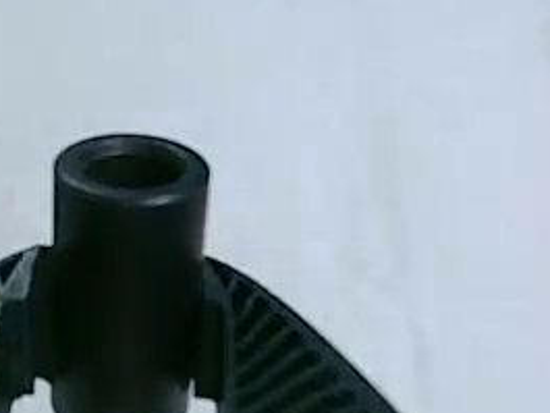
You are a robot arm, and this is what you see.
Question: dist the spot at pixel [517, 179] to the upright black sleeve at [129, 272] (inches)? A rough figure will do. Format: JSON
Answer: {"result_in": 8}

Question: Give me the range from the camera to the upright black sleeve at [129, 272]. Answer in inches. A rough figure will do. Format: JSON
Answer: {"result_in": 5}

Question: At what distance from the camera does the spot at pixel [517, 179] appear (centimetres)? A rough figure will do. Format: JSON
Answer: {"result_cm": 31}

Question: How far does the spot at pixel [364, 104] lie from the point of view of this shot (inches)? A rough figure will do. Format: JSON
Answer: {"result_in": 12}

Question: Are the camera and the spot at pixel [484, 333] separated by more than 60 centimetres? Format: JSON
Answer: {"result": false}

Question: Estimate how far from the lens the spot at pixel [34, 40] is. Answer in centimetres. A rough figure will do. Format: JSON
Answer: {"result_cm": 30}

